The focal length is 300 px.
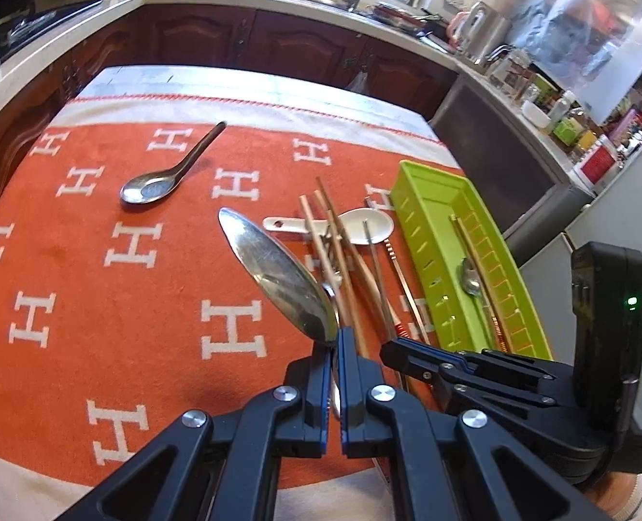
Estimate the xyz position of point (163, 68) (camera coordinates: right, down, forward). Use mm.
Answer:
(-285, -337, 391)

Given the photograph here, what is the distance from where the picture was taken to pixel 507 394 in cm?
10.9

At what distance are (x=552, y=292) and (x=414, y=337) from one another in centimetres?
61.3

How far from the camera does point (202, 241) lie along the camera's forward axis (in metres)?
0.24

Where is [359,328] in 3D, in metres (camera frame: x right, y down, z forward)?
(0.029, 0.053, 0.225)

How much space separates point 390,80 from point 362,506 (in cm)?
113.1

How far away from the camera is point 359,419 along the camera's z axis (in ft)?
0.24

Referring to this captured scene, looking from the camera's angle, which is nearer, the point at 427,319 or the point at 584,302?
the point at 584,302

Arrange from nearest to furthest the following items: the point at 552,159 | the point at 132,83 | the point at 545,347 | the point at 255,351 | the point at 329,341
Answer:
1. the point at 329,341
2. the point at 255,351
3. the point at 545,347
4. the point at 132,83
5. the point at 552,159

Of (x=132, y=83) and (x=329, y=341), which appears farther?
(x=132, y=83)

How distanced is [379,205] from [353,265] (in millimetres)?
106

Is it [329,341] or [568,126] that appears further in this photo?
[568,126]

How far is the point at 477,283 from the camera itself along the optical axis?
29.9 centimetres

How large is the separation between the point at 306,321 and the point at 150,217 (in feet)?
0.68

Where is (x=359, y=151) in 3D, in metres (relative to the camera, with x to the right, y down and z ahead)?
(0.053, -0.151, 0.391)

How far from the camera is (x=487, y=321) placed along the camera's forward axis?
0.28m

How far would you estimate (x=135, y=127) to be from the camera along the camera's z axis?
285 millimetres

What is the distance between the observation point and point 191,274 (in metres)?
0.22

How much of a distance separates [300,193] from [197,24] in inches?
30.24

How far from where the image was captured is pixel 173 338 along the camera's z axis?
186mm

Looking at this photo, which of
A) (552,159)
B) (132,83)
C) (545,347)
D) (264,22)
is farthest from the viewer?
(264,22)

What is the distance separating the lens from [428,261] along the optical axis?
274 mm

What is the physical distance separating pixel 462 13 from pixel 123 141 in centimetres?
139.1
